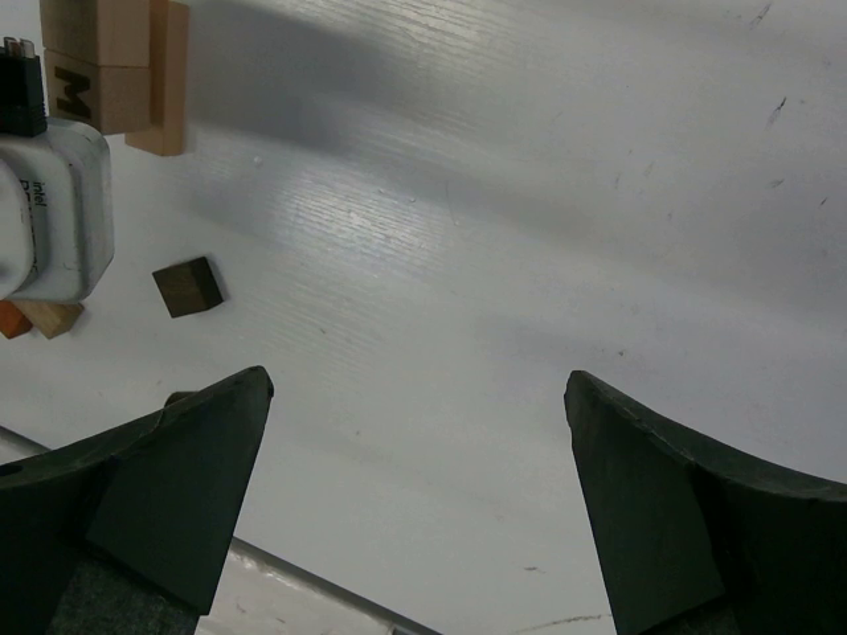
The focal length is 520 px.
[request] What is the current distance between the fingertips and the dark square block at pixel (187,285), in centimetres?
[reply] 20.7 centimetres
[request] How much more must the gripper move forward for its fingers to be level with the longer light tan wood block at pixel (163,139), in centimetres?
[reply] 16.3 centimetres
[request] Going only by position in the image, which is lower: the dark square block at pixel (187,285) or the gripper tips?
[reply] the gripper tips
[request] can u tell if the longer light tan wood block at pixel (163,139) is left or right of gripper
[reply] left
